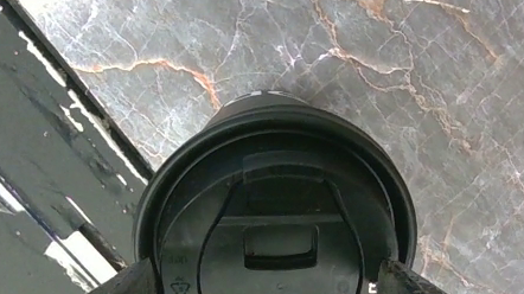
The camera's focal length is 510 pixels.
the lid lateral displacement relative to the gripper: 0.3 cm to the right
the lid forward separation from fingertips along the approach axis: 0.8 cm
